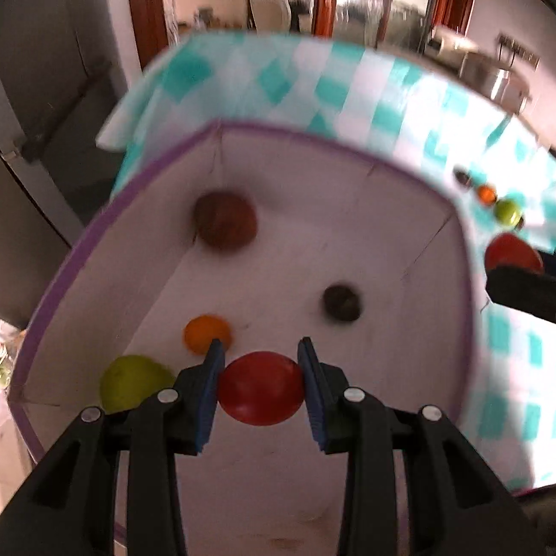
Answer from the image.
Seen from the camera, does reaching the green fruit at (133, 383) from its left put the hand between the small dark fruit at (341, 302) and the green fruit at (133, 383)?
no
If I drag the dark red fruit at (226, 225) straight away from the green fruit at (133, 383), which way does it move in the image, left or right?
right
